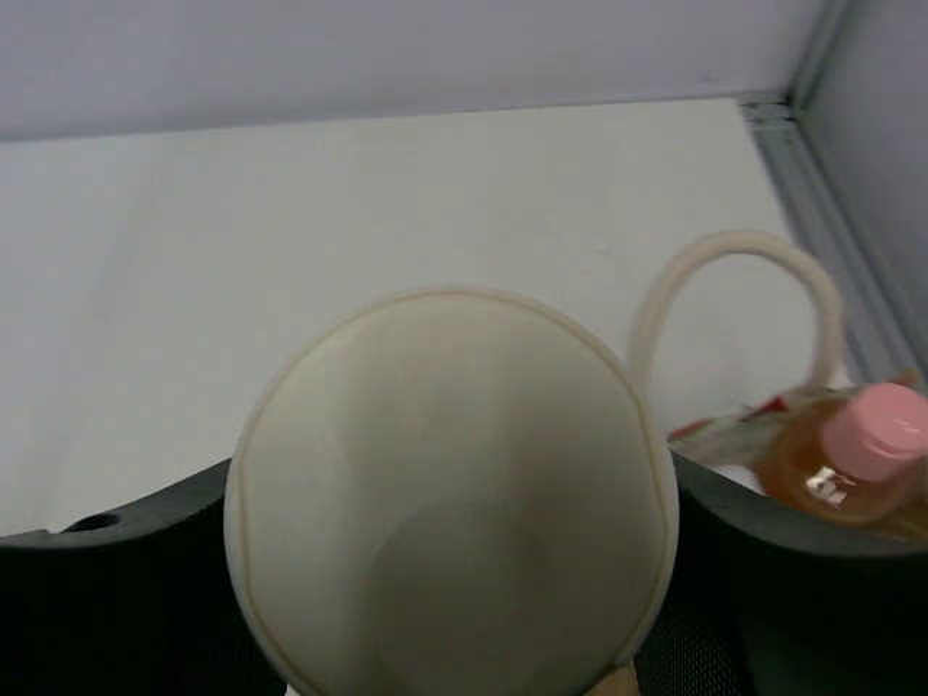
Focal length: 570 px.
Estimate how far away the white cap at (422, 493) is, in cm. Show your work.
Physical size ≈ 6.7 cm
Edge pixels: (228, 493), (676, 493)
Apparent size = 676 − 228 = 448 px
Distance = focal length × physical size ÷ apparent size = 570 × 6.7 ÷ 448 = 8.5 cm
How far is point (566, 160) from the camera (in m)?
0.60
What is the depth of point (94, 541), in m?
0.06
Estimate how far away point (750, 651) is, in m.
0.07
